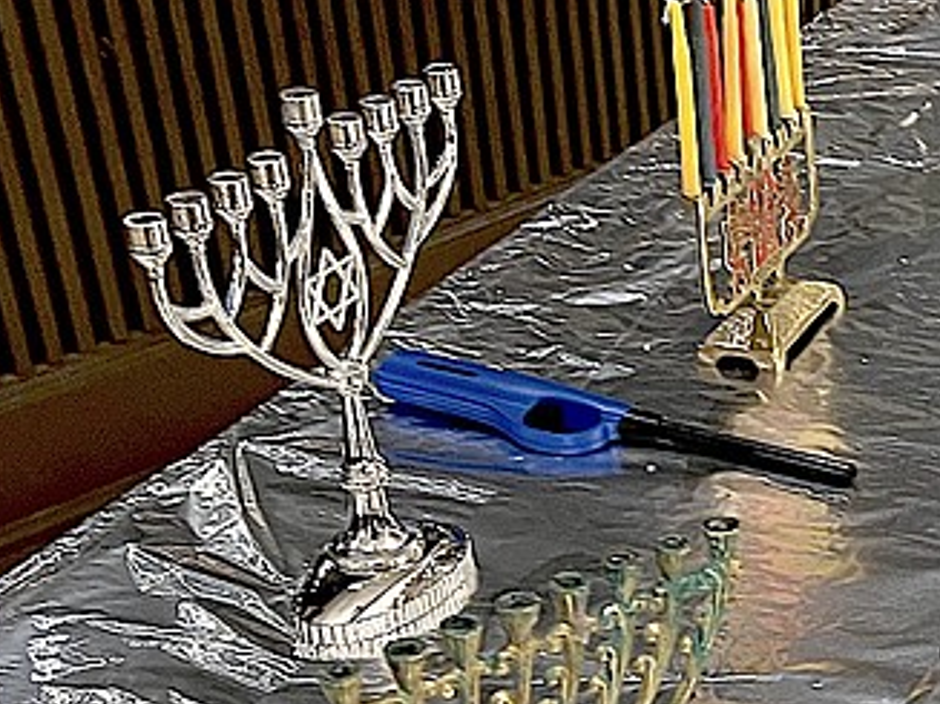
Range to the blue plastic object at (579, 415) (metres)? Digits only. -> 1.50
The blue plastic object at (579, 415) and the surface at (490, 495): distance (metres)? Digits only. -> 0.06
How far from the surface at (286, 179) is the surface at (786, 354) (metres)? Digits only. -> 0.31
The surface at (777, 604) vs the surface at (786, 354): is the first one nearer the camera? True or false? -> True.
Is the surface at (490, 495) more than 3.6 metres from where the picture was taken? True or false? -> False.
